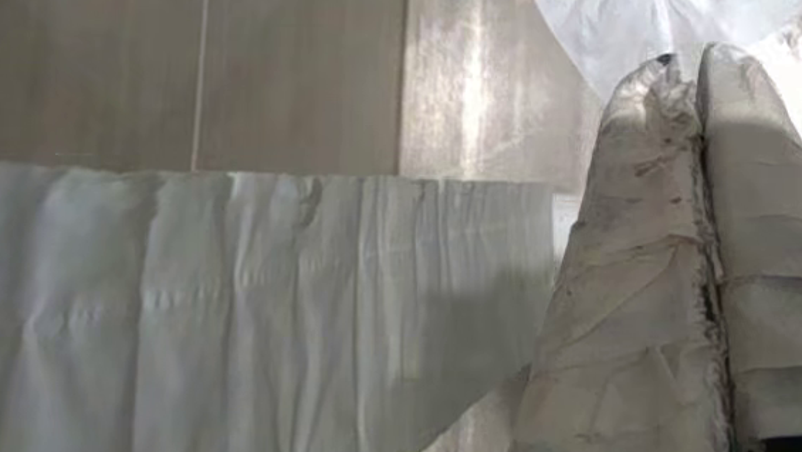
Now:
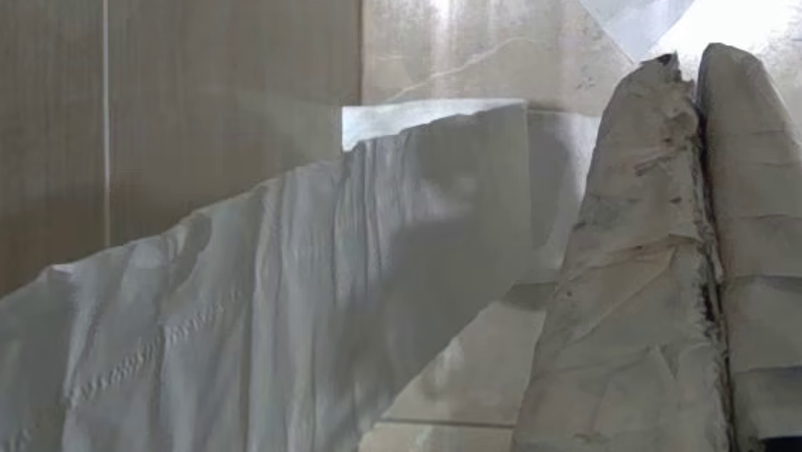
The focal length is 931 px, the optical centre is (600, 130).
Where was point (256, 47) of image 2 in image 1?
[311, 123]
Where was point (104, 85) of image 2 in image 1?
[192, 134]
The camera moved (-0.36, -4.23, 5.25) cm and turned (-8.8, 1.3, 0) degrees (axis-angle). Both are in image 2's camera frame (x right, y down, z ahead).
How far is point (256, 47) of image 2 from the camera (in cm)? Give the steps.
Same point in image 1: (311, 123)
Lens distortion: small
Corrected for the turn = (311, 123) rotated by (8.8, -1.3, 0) degrees = (284, -22)
Shift in y = -22 - 47 = -69 px
Pixels from centre = -22 - 130 = -152 px
Depth = (focal length · move down - pixels from centre · move ahead) / shift = (931 · (-4.23) - (-152) · 5.25) / (-69) = (-3938.13 - (-798)) / (-69) = -3140.13 / (-69) = 45.5 cm
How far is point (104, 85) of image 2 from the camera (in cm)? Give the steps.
Same point in image 1: (192, 134)
Lens distortion: small
Corrected for the turn = (192, 134) rotated by (8.8, -1.3, 0) degrees = (162, -11)
Shift in y = -11 - 85 = -96 px
Pixels from centre = -11 - 130 = -141 px
Depth = (focal length · move down - pixels from centre · move ahead) / shift = (931 · (-4.23) - (-141) · 5.25) / (-96) = (-3938.13 - (-740.25)) / (-96) = -3197.88 / (-96) = 33.3 cm
